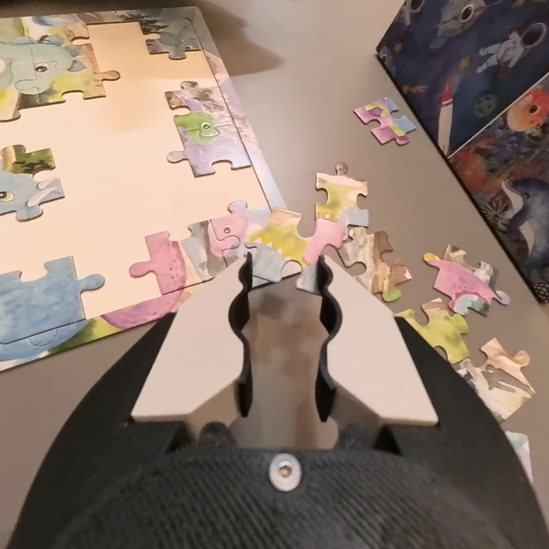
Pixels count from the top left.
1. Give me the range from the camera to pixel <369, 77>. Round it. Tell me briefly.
0.29 m.
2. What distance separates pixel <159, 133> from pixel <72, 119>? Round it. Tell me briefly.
It's about 0.07 m.
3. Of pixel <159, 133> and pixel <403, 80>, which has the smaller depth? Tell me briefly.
I'd say pixel <159, 133>.
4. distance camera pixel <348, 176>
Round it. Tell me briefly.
0.24 m, roughly.
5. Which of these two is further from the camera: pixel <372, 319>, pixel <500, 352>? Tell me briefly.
I think pixel <500, 352>.
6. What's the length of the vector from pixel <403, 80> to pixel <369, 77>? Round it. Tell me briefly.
I'd say 0.03 m.
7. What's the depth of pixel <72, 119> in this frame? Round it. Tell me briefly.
0.23 m from the camera.
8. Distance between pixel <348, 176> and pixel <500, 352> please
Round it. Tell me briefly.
~0.18 m
